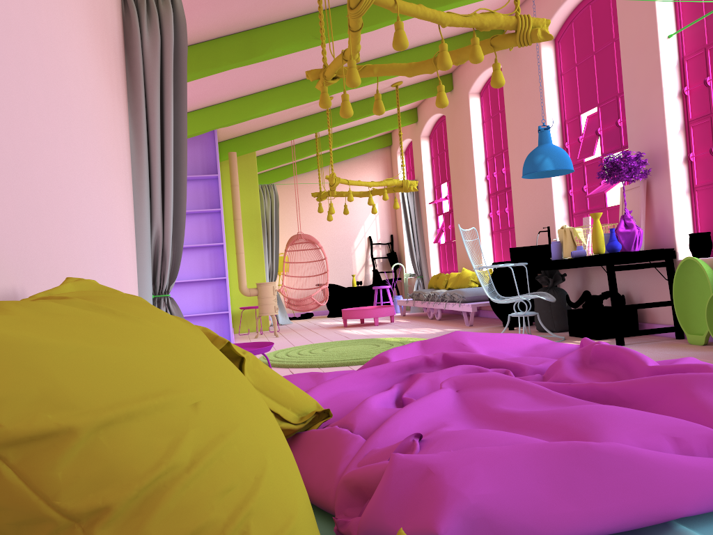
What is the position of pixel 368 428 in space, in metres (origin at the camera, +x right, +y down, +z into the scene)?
(0.03, 0.39, 1.57)

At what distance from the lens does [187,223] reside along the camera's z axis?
8.59m

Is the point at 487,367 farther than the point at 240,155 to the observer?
No

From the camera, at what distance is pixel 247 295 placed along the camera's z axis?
9.25 m

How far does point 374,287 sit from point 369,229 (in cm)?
259

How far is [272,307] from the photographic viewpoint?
30.3 feet

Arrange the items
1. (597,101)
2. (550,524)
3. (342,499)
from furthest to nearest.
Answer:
1. (597,101)
2. (342,499)
3. (550,524)

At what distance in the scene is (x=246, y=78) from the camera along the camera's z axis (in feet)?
23.3

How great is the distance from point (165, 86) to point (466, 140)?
6.91 meters

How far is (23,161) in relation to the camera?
175 cm

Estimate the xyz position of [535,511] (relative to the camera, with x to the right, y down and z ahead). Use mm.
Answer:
(318, 422, 1099)

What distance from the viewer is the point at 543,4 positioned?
293 inches

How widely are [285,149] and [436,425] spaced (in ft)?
35.4

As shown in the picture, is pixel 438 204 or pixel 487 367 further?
pixel 438 204

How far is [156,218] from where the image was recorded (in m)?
3.88

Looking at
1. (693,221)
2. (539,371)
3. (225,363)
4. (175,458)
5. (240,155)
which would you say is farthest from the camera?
(240,155)

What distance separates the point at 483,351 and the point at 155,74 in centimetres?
274

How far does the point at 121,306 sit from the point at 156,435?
1.15ft

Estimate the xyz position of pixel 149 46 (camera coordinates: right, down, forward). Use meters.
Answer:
(-1.32, -1.45, 3.93)

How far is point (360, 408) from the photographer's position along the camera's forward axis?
166cm

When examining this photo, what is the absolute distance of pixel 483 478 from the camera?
1.10 meters

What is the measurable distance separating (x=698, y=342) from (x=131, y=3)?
4943 millimetres

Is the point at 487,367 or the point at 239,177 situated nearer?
the point at 487,367
